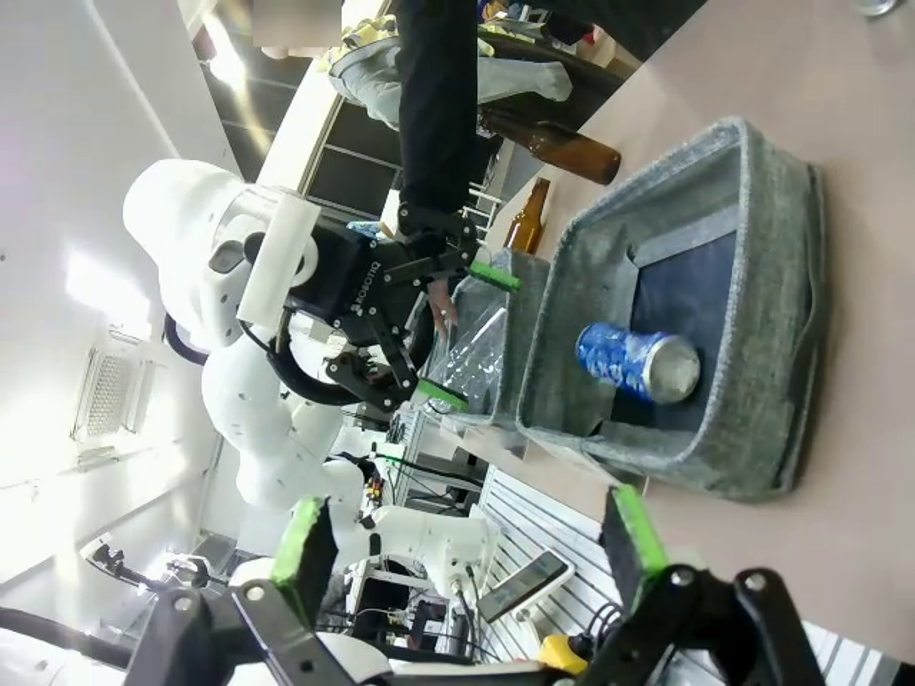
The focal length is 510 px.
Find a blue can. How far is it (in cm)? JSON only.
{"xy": [649, 365], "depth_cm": 36.3}
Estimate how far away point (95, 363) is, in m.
2.532
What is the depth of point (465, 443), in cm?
101.1
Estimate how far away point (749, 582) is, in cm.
8.7
